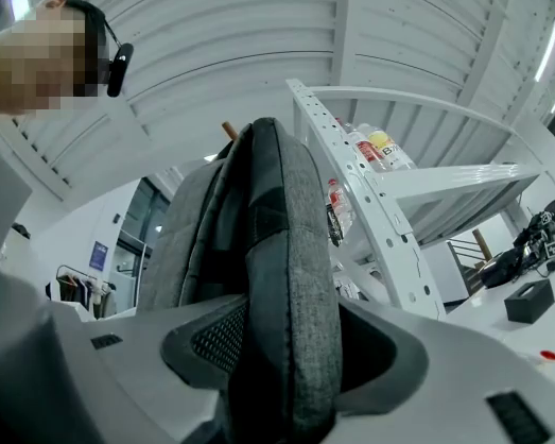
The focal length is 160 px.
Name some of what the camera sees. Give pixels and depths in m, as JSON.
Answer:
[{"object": "bottles", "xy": [373, 150], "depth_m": 0.218}]

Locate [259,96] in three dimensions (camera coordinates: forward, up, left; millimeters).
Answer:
(1148, 1062, 176)

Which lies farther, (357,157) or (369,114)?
(369,114)

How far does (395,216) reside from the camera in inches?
5.69

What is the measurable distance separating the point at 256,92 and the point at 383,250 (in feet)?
4.976

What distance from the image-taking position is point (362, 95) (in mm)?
380

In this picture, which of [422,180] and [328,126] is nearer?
[422,180]

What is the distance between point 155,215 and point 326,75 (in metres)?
4.498

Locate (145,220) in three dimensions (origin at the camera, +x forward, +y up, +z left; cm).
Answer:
(344.7, 0.7, 326.0)

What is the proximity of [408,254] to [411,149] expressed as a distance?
31.56 inches

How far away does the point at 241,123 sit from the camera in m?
1.325

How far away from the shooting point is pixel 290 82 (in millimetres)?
418

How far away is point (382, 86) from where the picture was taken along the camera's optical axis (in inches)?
40.88

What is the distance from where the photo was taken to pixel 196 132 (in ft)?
4.145

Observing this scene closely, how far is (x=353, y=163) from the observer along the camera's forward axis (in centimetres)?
19.1

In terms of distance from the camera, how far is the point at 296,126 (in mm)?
531

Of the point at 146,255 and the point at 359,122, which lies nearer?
the point at 359,122

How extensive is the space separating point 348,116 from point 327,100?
0.110 metres
